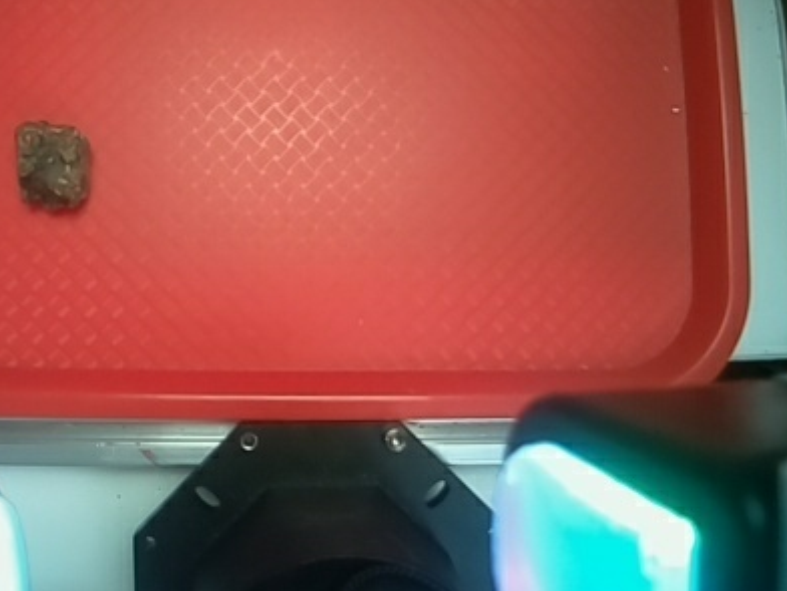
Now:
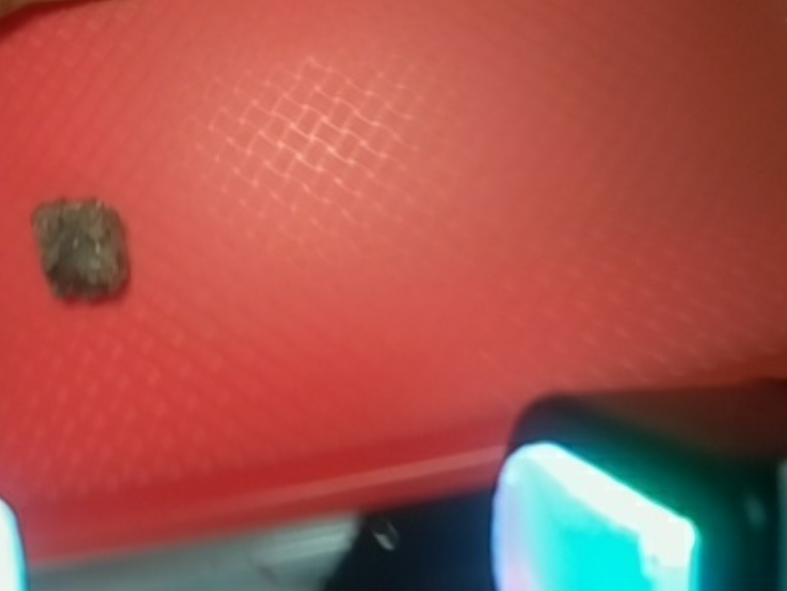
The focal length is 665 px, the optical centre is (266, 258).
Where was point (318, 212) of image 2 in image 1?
[254, 179]
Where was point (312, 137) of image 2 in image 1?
[262, 118]
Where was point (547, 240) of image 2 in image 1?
[430, 242]
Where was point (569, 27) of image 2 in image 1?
[490, 75]
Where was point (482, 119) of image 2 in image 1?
[403, 134]
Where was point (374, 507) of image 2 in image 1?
[248, 422]
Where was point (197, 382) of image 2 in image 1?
[126, 297]
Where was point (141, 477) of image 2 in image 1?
[63, 364]
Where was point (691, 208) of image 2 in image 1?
[550, 242]
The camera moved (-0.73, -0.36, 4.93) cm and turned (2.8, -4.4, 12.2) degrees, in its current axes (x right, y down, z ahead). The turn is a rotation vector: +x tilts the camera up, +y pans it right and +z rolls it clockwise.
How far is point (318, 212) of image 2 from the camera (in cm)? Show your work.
Same point in image 1: (254, 179)
Lens distortion: small
Corrected for the turn = (254, 179) rotated by (-2.8, 4.4, -12.2) degrees = (292, 210)
Disparity in x = 292 - 318 = -26 px
Pixels from centre = 292 - 266 = 26 px
Depth = (focal length * move right - pixels from centre * move ahead) / disparity = (665 * (-0.73) - 26 * 4.93) / (-26) = (-485.45 - 128.18) / (-26) = -613.63 / (-26) = 23.6 cm
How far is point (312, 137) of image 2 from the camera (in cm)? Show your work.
Same point in image 1: (262, 118)
Lens distortion: small
Corrected for the turn = (262, 118) rotated by (-2.8, 4.4, -12.2) degrees = (287, 150)
Disparity in x = 287 - 312 = -25 px
Pixels from centre = 287 - 266 = 21 px
Depth = (focal length * move right - pixels from centre * move ahead) / disparity = (665 * (-0.73) - 21 * 4.93) / (-25) = (-485.45 - 103.53) / (-25) = -588.98 / (-25) = 23.6 cm
